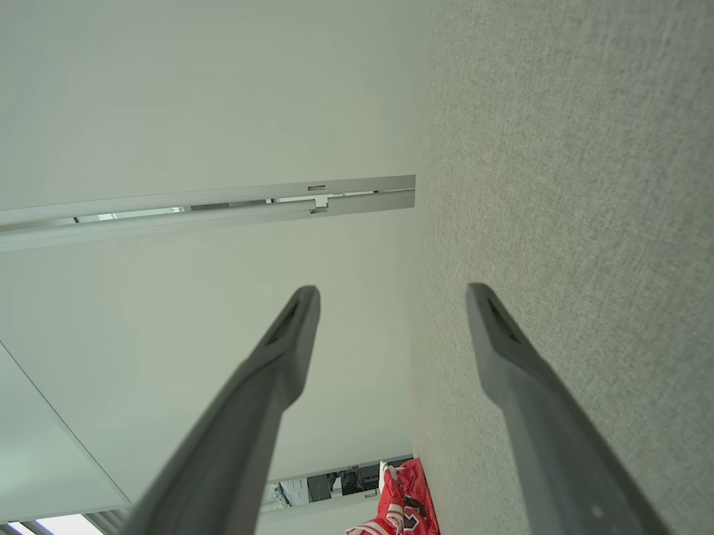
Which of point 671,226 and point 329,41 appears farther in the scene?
point 329,41

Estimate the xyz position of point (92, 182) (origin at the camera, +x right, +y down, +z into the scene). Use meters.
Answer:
(-0.501, -0.162, 0.712)

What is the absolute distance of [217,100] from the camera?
2.155 ft

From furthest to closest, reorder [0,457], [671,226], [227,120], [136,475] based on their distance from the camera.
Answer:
[136,475]
[0,457]
[227,120]
[671,226]

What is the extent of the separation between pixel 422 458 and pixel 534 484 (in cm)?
54.1

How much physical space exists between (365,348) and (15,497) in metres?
1.13

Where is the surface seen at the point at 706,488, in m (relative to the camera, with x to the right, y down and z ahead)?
(0.110, 0.070, 0.105)

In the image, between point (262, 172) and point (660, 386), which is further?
point (262, 172)

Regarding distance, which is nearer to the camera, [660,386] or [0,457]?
[660,386]

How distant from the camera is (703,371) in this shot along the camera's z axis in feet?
0.33

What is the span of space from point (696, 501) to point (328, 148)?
0.70 meters

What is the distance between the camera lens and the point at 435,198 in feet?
1.06

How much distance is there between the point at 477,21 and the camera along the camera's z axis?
0.21 metres

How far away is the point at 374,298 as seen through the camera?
922mm

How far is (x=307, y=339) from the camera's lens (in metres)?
0.10

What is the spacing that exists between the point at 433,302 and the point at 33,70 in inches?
29.30

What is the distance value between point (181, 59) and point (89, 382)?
80.8 cm

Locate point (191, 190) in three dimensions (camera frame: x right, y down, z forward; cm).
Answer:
(-32.5, -15.2, 73.9)

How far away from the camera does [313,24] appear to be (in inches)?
23.81

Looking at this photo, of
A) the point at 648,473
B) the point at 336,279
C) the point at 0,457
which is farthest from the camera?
the point at 0,457

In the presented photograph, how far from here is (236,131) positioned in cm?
68.7

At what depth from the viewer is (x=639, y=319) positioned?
122 millimetres
